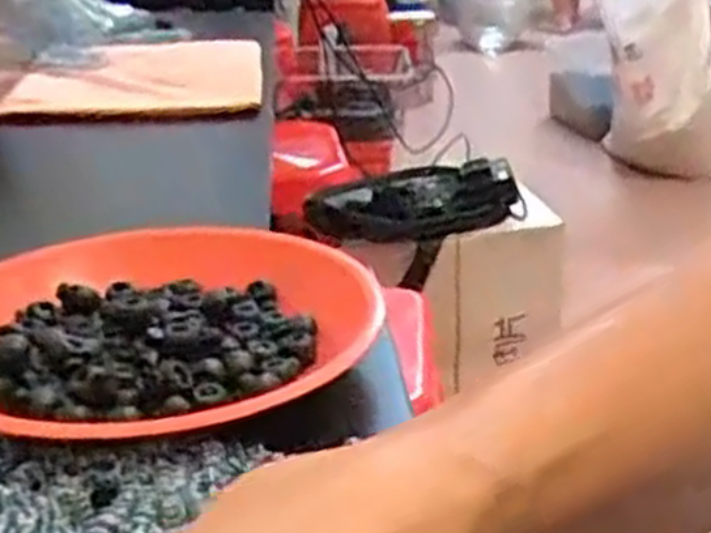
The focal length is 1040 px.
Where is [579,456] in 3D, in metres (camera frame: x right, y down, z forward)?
(0.054, 0.046, 0.246)

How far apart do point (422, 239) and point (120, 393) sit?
98.0 centimetres

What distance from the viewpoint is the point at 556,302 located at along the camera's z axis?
4.997 feet

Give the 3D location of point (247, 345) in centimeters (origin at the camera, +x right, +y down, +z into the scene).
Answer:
(-4.5, 3.4, 45.4)

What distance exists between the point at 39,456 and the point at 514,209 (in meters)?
1.122

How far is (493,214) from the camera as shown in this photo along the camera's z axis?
1442mm

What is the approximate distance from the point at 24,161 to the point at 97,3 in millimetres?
368

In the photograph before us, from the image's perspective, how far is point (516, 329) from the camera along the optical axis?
1.480m

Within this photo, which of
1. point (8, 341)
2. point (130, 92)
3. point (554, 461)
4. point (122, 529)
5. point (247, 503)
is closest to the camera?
point (247, 503)

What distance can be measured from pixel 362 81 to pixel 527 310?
31.80 inches

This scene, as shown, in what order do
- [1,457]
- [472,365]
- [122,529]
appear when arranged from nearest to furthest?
1. [122,529]
2. [1,457]
3. [472,365]

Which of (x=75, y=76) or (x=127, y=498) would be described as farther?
(x=75, y=76)

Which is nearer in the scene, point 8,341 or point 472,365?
point 8,341

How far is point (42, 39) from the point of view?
1.206 m

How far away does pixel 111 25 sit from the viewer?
1.240 m

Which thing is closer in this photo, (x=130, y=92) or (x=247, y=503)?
(x=247, y=503)

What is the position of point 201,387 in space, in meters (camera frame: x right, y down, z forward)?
(-0.061, 0.049, 0.426)

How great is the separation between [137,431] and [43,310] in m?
0.148

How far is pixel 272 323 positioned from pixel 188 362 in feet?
0.166

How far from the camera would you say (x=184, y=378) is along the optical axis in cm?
42.8

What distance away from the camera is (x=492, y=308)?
57.19 inches

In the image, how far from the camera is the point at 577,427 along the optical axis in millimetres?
249

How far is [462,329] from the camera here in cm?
143.7
